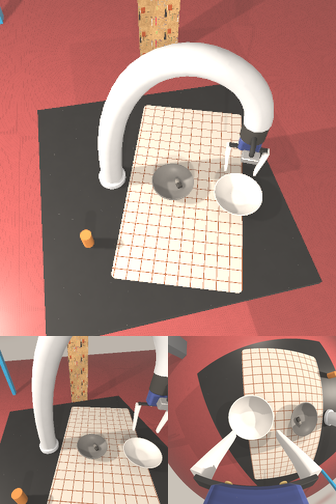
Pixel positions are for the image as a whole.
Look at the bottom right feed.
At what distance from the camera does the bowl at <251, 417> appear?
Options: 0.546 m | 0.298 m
0.298 m

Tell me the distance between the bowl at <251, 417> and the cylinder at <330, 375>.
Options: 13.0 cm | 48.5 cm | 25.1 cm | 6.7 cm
48.5 cm

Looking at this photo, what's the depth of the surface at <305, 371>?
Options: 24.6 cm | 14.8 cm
24.6 cm

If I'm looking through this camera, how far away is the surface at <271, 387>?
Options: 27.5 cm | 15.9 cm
27.5 cm

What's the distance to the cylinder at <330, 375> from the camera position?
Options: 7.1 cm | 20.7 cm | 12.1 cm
20.7 cm

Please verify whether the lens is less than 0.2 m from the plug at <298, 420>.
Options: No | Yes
No

